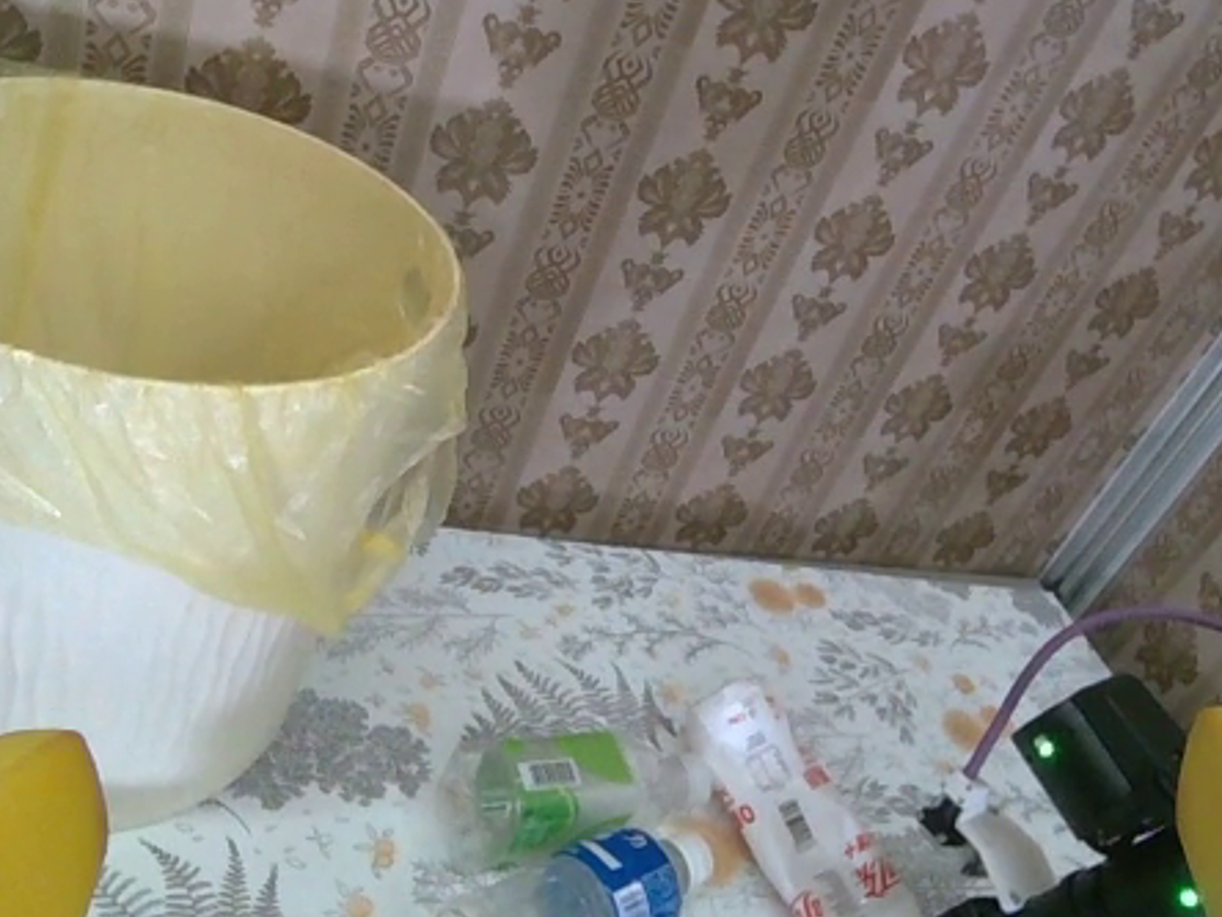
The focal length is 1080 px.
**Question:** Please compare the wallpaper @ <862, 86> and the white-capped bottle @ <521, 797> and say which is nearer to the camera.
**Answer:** white-capped bottle

